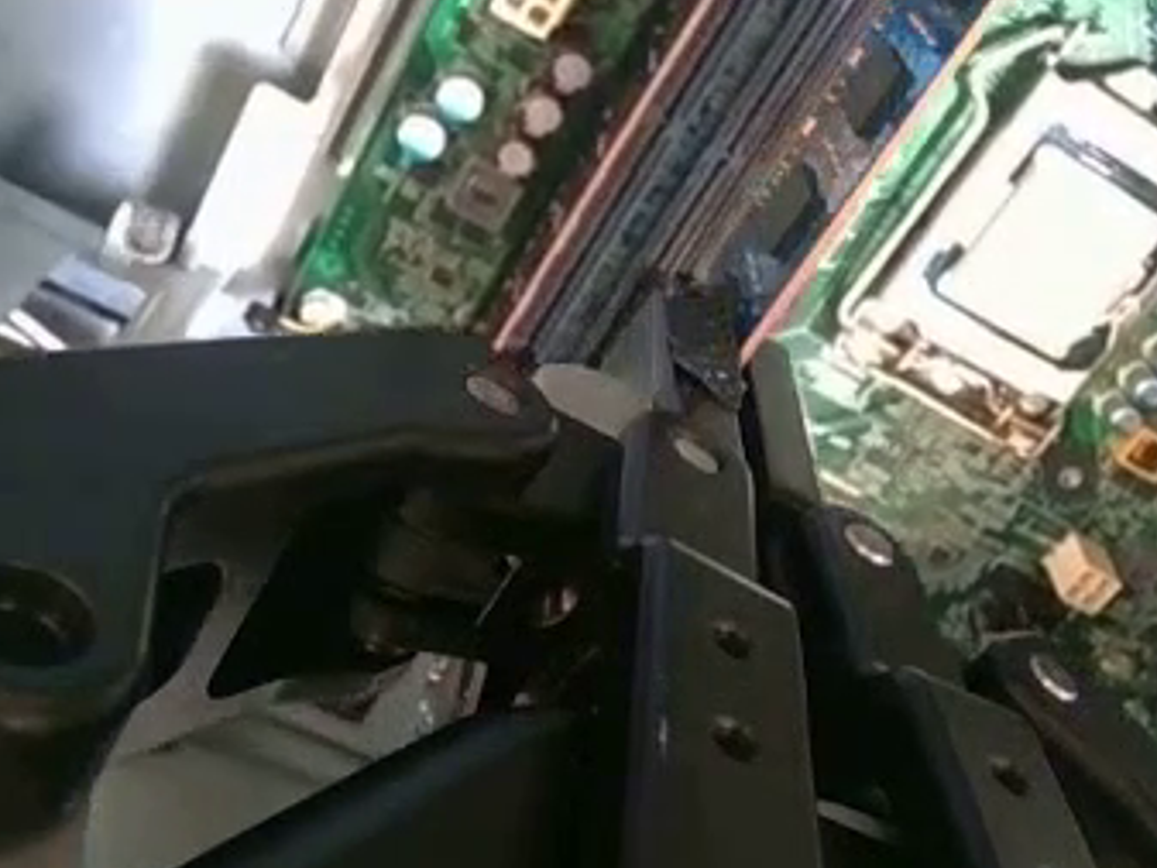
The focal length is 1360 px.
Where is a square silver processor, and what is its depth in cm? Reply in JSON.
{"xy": [1083, 207], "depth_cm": 24.4}
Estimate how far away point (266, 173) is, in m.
0.250
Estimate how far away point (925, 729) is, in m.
0.096
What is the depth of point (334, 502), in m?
0.099
